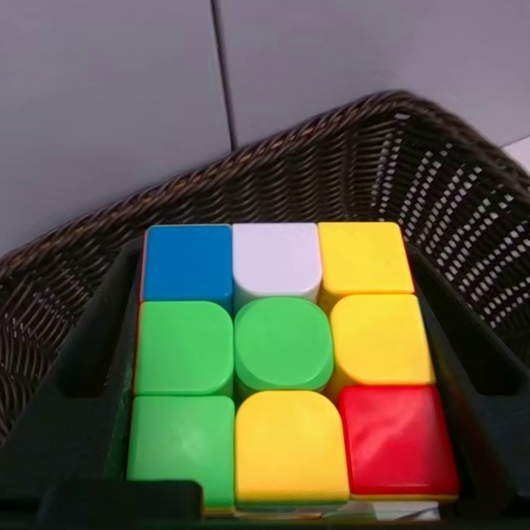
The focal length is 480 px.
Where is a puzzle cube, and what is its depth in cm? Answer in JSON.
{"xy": [285, 360], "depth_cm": 8.3}
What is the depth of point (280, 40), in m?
0.238
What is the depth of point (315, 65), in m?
0.257
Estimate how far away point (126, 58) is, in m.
0.213
